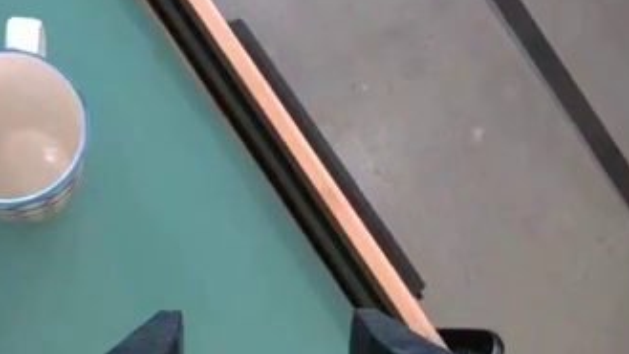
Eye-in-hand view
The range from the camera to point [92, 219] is 0.41 m.
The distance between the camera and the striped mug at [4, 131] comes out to 0.39 m.
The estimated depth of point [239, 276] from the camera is 0.44 m.
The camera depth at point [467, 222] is 1.47 m.
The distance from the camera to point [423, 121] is 1.51 m.
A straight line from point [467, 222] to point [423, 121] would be 0.25 m long.
